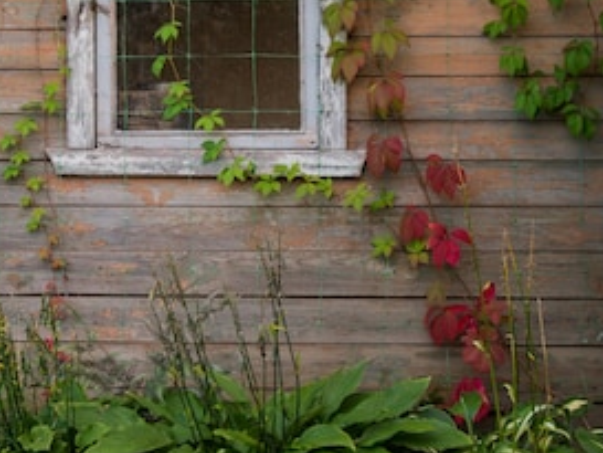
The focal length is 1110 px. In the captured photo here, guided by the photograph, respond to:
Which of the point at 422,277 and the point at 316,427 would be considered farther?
the point at 422,277

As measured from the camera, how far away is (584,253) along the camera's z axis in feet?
15.4

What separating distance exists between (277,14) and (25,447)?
203 centimetres

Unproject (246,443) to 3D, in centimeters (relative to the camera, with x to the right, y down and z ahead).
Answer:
(-18, 70, 369)

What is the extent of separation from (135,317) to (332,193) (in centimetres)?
96

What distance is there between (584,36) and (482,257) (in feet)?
3.26

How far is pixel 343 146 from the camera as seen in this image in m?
4.57

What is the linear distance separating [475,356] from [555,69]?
1.19 metres

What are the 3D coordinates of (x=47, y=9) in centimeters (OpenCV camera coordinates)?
(-105, -89, 447)

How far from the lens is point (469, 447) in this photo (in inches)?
155

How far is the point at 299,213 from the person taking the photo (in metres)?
4.61

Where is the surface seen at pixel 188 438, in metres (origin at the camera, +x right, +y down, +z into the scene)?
(-0.38, 0.71, 3.78)

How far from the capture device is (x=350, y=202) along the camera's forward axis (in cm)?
454

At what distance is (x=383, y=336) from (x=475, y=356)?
41 centimetres

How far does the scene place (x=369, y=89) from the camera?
4.53 meters

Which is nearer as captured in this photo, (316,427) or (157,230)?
(316,427)

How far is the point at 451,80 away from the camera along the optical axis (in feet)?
15.2

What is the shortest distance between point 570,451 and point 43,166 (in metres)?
2.30

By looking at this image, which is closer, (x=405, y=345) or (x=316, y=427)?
(x=316, y=427)

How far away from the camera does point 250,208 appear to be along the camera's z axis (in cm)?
459

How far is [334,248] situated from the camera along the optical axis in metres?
4.63
